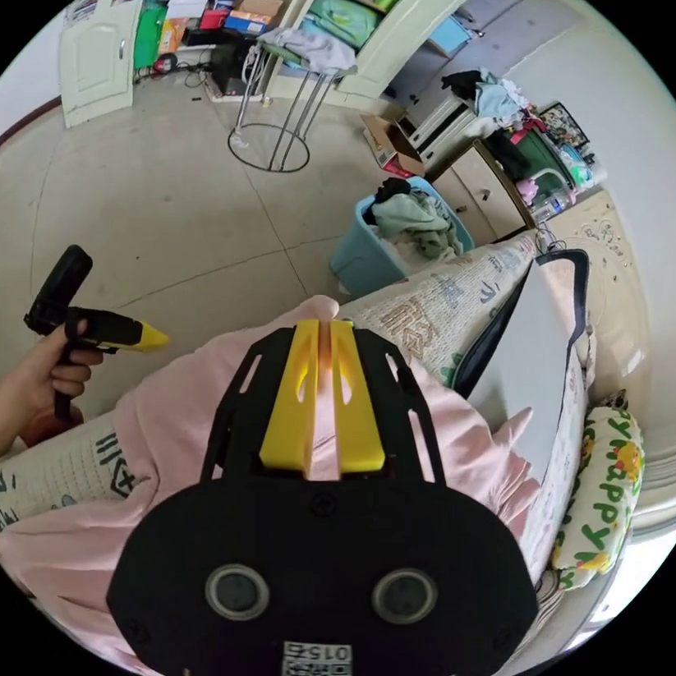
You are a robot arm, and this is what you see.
[INFO] depth of point (276, 502): 4.6 cm
[INFO] range to point (356, 431): 6.8 cm
[INFO] lens-to-point (495, 176) distance: 86.3 cm
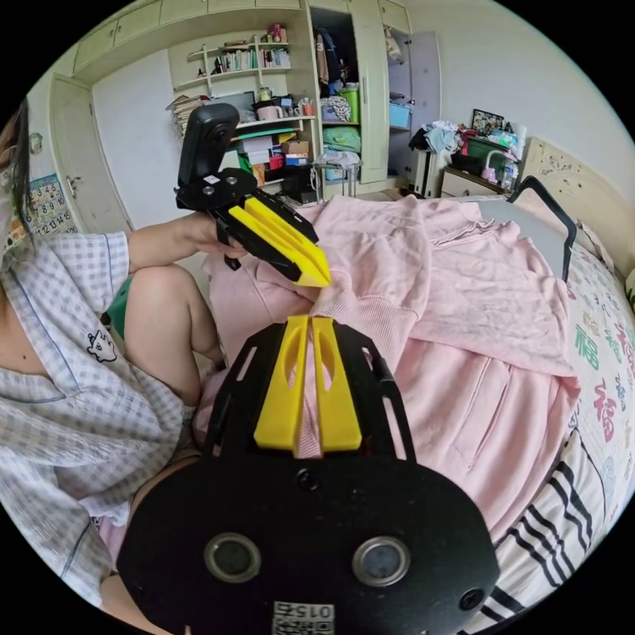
[INFO] depth of point (412, 345): 20.5 cm
[INFO] range to point (351, 162): 112.5 cm
[INFO] lens-to-point (253, 231) distance: 15.2 cm
